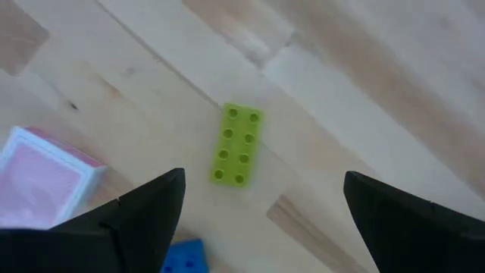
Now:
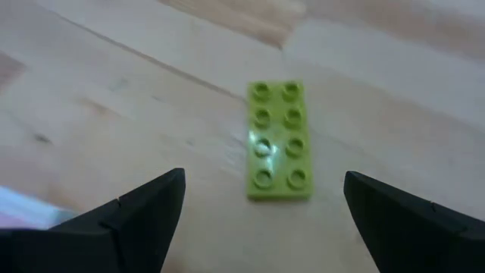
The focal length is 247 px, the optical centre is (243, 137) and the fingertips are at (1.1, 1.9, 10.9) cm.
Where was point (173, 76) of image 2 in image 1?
[172, 77]
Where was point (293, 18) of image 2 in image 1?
[281, 42]
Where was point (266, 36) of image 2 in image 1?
[253, 56]
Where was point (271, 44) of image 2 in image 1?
[254, 66]
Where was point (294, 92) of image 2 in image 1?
[255, 121]
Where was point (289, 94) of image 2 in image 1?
[251, 122]
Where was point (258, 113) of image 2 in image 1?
[226, 130]
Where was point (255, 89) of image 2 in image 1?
[228, 112]
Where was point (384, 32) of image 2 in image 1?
[345, 77]
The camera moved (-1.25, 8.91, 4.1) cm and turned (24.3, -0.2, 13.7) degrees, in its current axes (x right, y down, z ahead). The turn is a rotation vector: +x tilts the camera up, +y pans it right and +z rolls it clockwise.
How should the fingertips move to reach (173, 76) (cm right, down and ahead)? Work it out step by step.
Same point in image 1: (172, 77)
Lens distortion: small
Without the rotation = (172, 77) rotated by (-24.3, 0.2, -13.7) degrees = (173, 201)
Disparity in y = 201 - 76 = 125 px
Pixels from centre = 201 - 137 = 64 px
Depth = (focal length · move down - pixels from centre · move ahead) / disparity = (247 · 8.91 - 64 · 4.1) / 125 = (2200.77 - 262.4) / 125 = 1938.37 / 125 = 15.5 cm
Right of the camera = (x - centre x) · depth / focal length = (173 - 243) · 15.5 / 247 = -4.4 cm
Down from the camera = (y - centre y) · depth / focal length = (76 - 137) · 15.5 / 247 = -3.8 cm
From the fingertips = (right, down, depth) - fingertips = (-4.4, -3.8, 15.5) - (1.1, 1.9, 10.9) = (-5.5, -5.7, 4.6) cm
Would closing now pinch that exact spot? no
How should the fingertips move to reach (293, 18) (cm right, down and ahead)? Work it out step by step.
Same point in image 1: (281, 42)
Lens distortion: small
Without the rotation = (281, 42) rotated by (-24.3, 0.2, -13.7) degrees = (269, 144)
Disparity in y = 144 - 18 = 126 px
Pixels from centre = 144 - 137 = 7 px
Depth = (focal length · move down - pixels from centre · move ahead) / disparity = (247 · 8.91 - 7 · 4.1) / 126 = (2200.77 - 28.7) / 126 = 2172.07 / 126 = 17.2 cm
Right of the camera ≈ 3.6 cm
Down from the camera ≈ -8.4 cm
From the fingertips = (right, down, depth) - fingertips = (3.6, -8.4, 17.2) - (1.1, 1.9, 10.9) = (2.5, -10.3, 6.3) cm
Would closing now pinch that exact spot? no
